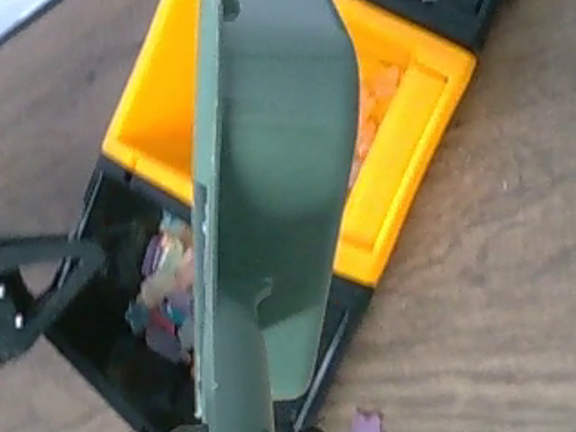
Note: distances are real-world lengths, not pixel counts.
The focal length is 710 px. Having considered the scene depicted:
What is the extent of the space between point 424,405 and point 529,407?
5.2 cm

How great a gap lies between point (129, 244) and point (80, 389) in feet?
0.461

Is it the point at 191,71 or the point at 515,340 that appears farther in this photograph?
the point at 191,71

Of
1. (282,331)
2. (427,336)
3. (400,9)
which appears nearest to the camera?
(282,331)

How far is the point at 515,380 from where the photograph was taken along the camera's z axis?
1.093ft

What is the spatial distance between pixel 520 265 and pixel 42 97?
1.488 ft

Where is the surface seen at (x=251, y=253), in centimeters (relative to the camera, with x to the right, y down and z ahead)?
(-0.6, 0.6, 11.6)

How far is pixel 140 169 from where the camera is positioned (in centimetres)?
39.8

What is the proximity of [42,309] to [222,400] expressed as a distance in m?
0.345

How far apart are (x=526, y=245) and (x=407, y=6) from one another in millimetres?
125

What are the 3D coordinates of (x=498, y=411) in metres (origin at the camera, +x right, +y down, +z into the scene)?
(0.097, 0.090, 0.335)

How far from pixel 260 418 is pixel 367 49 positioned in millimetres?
285

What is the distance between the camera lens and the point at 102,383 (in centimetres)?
39.4

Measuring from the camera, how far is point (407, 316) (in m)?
0.371

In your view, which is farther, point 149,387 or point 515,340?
point 149,387

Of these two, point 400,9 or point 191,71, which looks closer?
point 400,9

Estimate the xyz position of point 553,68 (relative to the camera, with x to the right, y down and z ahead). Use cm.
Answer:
(12.6, -7.1, 34.7)

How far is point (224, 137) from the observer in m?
0.103

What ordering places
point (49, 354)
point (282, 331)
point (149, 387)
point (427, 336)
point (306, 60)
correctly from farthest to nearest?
1. point (49, 354)
2. point (149, 387)
3. point (427, 336)
4. point (282, 331)
5. point (306, 60)

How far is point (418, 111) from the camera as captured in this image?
341 millimetres

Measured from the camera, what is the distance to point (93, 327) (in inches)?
17.35

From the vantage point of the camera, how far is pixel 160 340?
1.461 ft

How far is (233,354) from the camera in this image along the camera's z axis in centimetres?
10.1
